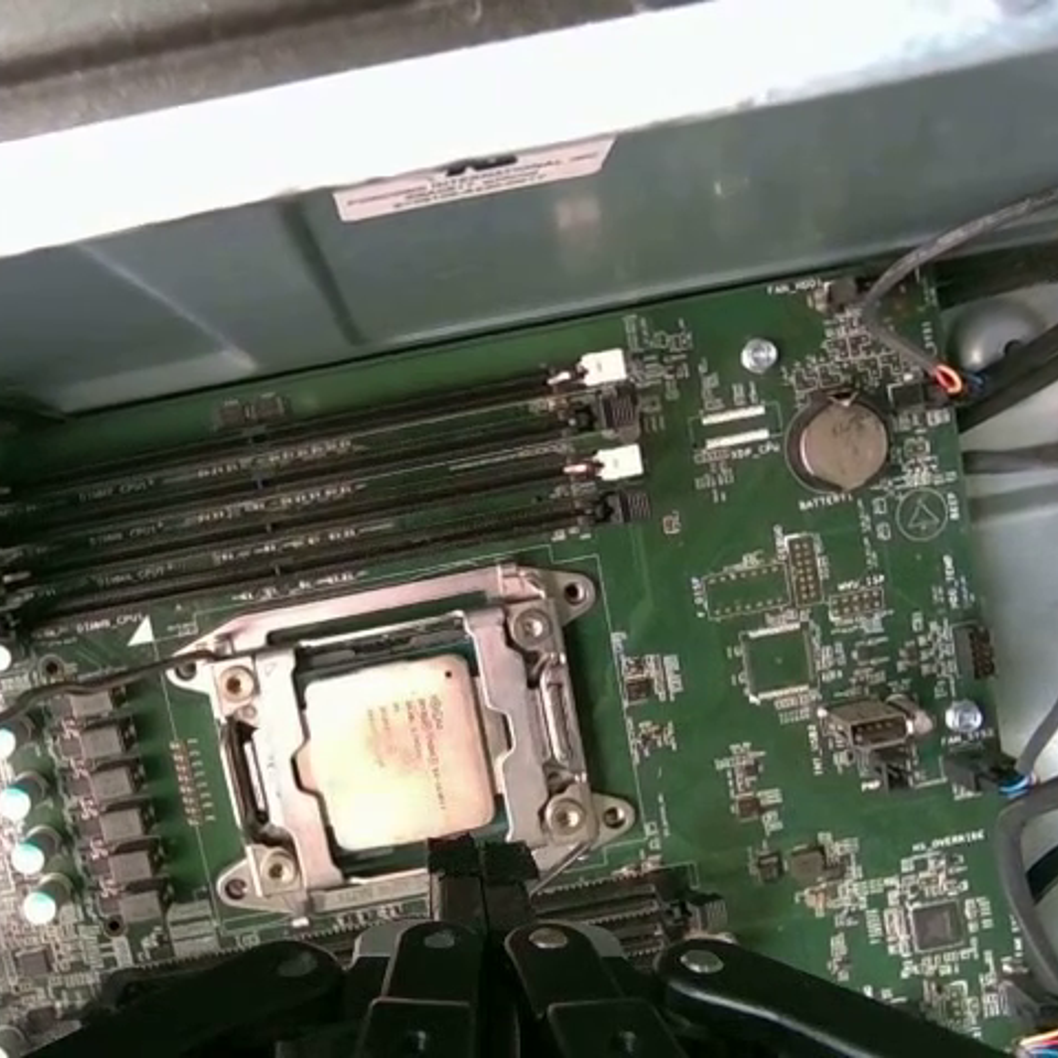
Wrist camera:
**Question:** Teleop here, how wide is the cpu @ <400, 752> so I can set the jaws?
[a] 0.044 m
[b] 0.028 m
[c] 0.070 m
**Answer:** [a] 0.044 m

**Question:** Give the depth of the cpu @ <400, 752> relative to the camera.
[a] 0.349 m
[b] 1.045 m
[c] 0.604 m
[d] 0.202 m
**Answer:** [d] 0.202 m

